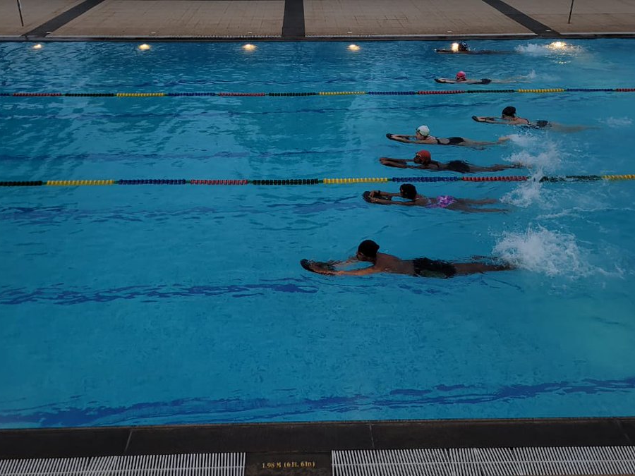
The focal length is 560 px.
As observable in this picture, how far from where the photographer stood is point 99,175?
25.7 feet

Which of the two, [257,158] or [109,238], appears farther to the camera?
[257,158]

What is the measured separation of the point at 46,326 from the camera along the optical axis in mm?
5215

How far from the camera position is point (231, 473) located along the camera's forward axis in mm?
3509

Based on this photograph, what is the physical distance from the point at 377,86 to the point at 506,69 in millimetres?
3074

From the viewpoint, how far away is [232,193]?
7509 millimetres

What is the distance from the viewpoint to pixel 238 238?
6613 millimetres

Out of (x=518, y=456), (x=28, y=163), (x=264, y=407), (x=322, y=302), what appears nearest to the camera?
(x=518, y=456)

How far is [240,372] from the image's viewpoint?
476cm

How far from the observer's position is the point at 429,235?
261 inches

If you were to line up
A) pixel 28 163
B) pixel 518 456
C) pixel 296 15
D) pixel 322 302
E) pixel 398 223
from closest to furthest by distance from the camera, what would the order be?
pixel 518 456, pixel 322 302, pixel 398 223, pixel 28 163, pixel 296 15

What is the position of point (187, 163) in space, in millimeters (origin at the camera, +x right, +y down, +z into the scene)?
(-1934, -1100, 8233)

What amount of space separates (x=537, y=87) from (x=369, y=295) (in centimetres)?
747

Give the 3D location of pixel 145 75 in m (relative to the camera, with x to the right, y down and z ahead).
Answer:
(-3.63, -3.42, 11.69)

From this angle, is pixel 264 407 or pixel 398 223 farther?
pixel 398 223

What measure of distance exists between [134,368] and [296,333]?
1465 millimetres

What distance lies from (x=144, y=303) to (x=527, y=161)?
5718mm

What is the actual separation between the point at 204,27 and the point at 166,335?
1202 cm

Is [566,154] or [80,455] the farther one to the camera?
[566,154]

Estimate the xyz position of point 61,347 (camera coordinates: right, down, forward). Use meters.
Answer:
(-2.30, 0.98, 4.97)

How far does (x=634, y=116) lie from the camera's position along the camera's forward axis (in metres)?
9.73

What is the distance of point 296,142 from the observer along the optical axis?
29.4ft

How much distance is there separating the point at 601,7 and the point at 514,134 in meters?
11.4
